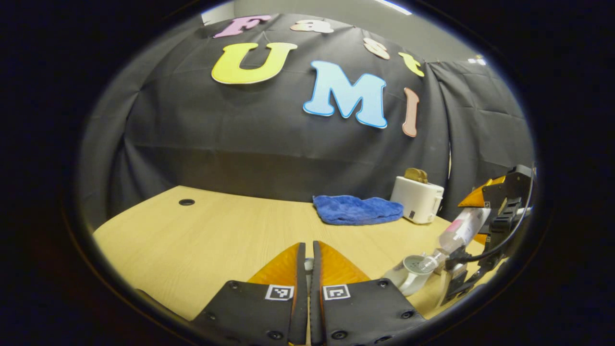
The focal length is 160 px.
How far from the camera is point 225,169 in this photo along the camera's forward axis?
504 millimetres

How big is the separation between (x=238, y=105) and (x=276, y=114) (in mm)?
147

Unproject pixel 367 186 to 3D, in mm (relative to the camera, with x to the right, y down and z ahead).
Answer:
(262, 31, 619)

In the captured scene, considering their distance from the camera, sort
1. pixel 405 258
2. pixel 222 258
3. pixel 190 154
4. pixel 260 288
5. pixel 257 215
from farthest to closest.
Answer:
pixel 190 154
pixel 257 215
pixel 222 258
pixel 405 258
pixel 260 288

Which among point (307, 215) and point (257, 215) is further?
point (307, 215)

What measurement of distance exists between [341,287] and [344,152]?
551 millimetres

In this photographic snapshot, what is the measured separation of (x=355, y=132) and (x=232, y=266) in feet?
1.988

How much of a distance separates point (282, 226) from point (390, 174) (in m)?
0.546

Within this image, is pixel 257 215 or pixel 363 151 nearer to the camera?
pixel 257 215

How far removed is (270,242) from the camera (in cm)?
28.3

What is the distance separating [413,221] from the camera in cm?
44.4

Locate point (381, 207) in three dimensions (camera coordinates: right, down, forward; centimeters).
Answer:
(28.6, 11.9, 53.0)

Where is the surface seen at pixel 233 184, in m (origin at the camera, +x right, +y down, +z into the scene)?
(-0.270, 0.021, 0.527)

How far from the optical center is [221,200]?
0.458 metres

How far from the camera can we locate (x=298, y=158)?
21.24 inches

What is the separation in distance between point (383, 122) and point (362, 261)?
0.601 metres

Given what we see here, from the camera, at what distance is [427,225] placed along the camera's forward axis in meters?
0.422

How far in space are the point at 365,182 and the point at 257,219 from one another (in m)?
0.455

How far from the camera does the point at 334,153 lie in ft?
1.836

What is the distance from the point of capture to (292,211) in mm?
478

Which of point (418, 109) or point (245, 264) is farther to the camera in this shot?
point (418, 109)

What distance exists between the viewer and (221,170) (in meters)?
0.502

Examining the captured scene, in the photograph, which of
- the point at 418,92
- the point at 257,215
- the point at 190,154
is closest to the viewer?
the point at 257,215
